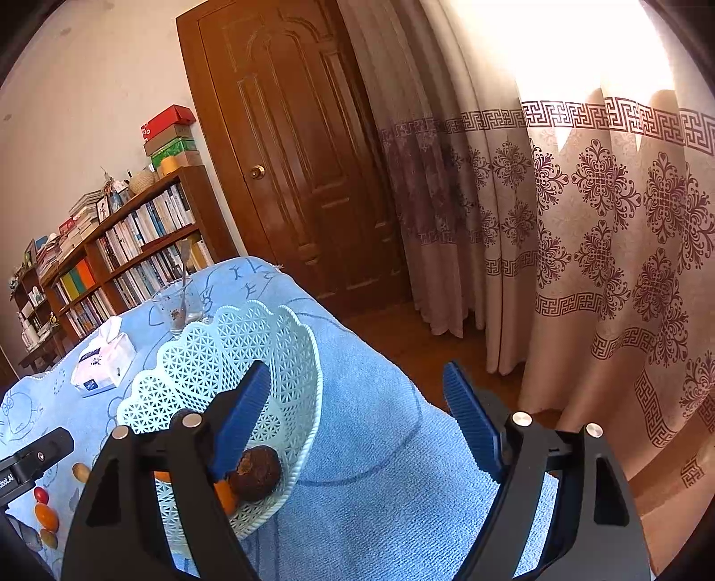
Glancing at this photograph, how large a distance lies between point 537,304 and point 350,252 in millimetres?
1020

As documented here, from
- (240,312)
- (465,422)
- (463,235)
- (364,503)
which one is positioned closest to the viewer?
(465,422)

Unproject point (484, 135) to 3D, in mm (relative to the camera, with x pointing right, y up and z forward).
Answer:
(313, 380, 529)

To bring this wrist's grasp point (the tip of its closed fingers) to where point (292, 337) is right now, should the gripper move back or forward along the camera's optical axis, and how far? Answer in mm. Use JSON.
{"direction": "forward", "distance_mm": 71}

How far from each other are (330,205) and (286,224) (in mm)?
238

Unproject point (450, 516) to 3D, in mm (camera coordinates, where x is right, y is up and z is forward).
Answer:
(46, -108, 93)

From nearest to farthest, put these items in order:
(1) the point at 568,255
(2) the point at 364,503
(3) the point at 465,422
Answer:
1. (3) the point at 465,422
2. (2) the point at 364,503
3. (1) the point at 568,255

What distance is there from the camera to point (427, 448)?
0.126 metres

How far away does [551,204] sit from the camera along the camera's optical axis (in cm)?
39.1

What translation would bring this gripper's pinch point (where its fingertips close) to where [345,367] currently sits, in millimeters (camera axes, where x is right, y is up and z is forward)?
(-8, -18, 66)

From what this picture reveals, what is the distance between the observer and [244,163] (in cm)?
114.9

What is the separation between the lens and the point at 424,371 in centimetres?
107.1

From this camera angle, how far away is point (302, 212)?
1.299 meters

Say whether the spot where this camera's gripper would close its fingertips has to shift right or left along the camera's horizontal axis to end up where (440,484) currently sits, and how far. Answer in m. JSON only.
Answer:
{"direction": "right", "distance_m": 0.042}

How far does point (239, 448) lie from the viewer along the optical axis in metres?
0.075

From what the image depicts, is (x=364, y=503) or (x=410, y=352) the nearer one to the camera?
(x=364, y=503)

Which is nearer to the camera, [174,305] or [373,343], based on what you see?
[174,305]

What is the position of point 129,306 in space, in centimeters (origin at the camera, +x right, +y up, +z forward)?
(-132.7, -8.1, 121.8)

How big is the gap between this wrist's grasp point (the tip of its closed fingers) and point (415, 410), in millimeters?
54

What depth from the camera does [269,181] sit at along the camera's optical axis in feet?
3.970

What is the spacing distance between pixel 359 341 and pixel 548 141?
18.13 inches

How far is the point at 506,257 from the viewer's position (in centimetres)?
66.6

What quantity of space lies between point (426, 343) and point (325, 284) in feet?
2.031

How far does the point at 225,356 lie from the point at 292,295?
4.43 inches

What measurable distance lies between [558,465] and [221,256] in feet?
4.336

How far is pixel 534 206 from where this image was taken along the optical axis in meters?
0.581

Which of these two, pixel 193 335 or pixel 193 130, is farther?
pixel 193 130
